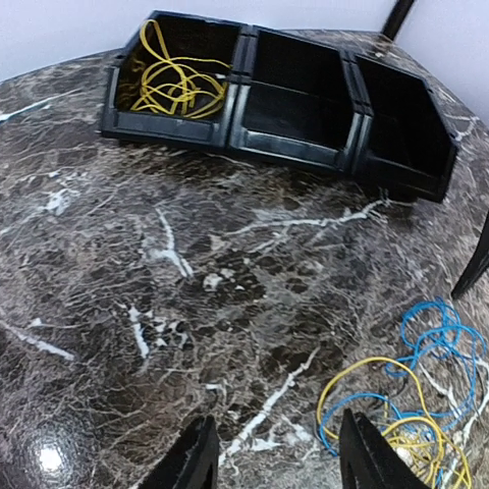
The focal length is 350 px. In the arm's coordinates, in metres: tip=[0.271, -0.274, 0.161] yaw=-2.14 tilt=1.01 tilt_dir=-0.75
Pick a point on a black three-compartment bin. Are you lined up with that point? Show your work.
Black three-compartment bin: pixel (306, 104)
Where the gripper would land if it went straight down: (219, 438)
Error right in the image: about 0.081 m
Error up in the image: about 0.374 m
Image right, in the arm's axes = (cos(yaw), sin(yaw)) = (cos(-2.14), sin(-2.14)) = (-0.539, -0.842)
Image up, in the arm's axes = (-sin(yaw), cos(yaw)) = (0.842, -0.539)
Move = error right * image right + error up * image up = 0.081 * (-0.539, -0.842) + 0.374 * (0.842, -0.539) = (0.271, -0.270) m
New position = tip + move = (0.271, -0.274) + (0.271, -0.270) = (0.542, -0.544) m
Length of the move = sqrt(0.271^2 + (-0.270)^2) = 0.383 m
Lined up (within 0.02 m)? 0.383 >= 0.02, so no
